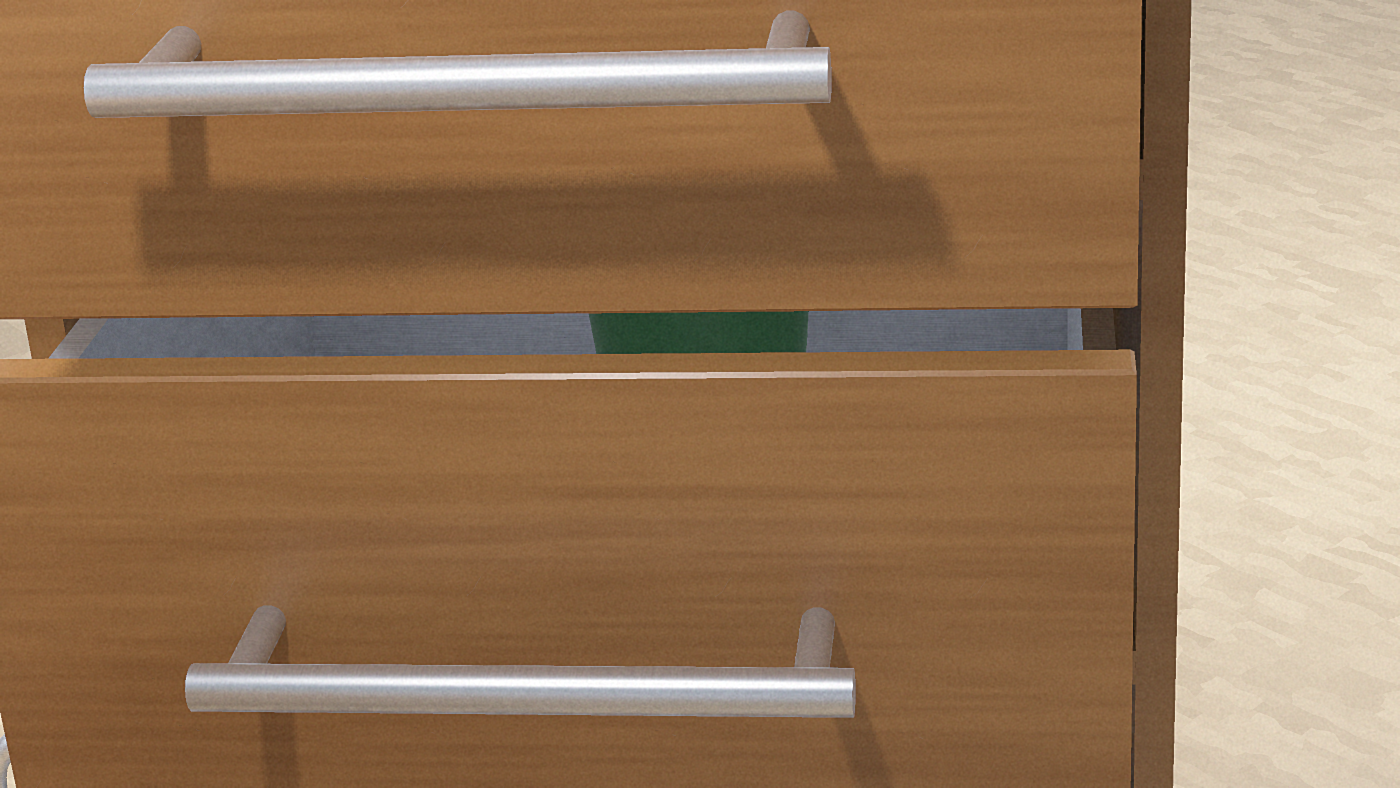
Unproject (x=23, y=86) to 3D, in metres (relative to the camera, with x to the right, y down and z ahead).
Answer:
(-0.147, -0.067, 0.559)

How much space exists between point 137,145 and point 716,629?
17.1cm

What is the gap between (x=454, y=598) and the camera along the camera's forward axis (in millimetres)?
602

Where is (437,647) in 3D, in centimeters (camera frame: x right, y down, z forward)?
(-6.2, 6.0, 60.9)

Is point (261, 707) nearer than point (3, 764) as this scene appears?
Yes

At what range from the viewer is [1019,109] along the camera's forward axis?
536 mm

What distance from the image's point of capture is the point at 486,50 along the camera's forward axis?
54.3cm

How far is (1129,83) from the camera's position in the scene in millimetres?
531

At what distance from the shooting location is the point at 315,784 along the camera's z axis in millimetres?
630

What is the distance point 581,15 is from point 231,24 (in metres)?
0.08

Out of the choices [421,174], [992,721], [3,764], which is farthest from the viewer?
[3,764]

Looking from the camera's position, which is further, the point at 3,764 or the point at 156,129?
the point at 3,764

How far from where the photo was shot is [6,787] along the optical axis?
1111mm

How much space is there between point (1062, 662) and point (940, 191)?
0.390ft

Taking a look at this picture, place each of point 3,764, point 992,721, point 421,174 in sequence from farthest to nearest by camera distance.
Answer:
point 3,764 > point 992,721 > point 421,174

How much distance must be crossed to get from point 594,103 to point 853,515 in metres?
0.12

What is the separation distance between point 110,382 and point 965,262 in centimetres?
19.7

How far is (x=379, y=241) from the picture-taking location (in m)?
0.57

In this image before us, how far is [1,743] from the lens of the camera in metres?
1.10

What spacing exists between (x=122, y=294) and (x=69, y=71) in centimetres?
5.3

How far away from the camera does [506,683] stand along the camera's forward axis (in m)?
0.57

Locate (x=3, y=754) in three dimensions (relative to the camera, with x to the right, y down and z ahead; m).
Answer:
(-0.299, 0.155, 1.100)
